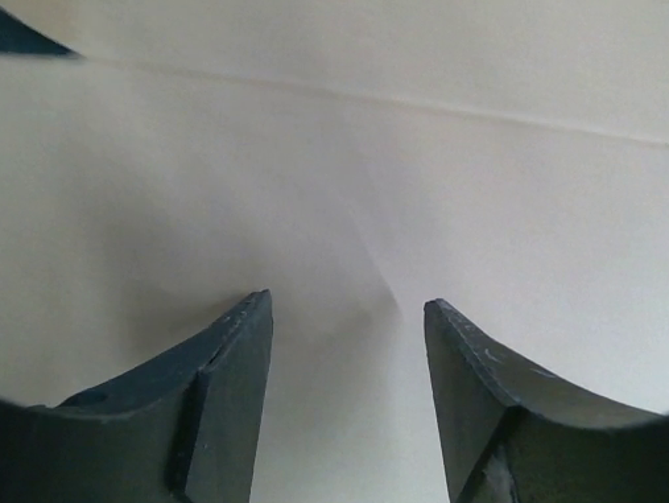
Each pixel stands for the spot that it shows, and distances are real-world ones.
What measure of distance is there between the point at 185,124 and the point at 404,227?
0.077 metres

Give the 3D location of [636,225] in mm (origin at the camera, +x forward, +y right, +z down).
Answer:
(205, 125, -11)

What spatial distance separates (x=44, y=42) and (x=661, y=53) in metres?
0.230

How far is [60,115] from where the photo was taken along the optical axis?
0.142 m

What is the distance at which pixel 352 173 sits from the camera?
168 mm

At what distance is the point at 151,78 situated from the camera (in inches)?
5.89

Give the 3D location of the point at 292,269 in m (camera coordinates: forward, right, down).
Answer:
(0.162, -0.013, 0.006)

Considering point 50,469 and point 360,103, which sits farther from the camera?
point 360,103

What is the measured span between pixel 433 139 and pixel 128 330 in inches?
4.53

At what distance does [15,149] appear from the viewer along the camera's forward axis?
139mm

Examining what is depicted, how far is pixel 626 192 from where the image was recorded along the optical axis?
8.01 inches

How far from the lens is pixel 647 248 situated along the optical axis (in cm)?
20.7

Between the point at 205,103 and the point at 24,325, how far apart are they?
7.9 cm

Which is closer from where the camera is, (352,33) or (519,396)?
(519,396)

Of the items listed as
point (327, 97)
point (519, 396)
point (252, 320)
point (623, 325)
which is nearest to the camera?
point (519, 396)

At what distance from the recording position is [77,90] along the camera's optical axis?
0.144 meters

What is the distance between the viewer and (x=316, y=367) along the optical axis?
16.4cm

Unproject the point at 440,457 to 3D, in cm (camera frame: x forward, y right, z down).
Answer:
(17.8, 3.7, 7.1)

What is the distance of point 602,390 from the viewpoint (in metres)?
0.200

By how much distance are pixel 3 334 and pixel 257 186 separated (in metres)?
0.079

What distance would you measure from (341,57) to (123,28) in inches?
2.58

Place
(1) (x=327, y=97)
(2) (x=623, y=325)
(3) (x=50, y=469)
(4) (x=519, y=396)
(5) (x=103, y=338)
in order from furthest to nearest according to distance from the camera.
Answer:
(2) (x=623, y=325), (1) (x=327, y=97), (5) (x=103, y=338), (4) (x=519, y=396), (3) (x=50, y=469)

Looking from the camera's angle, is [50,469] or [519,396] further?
[519,396]
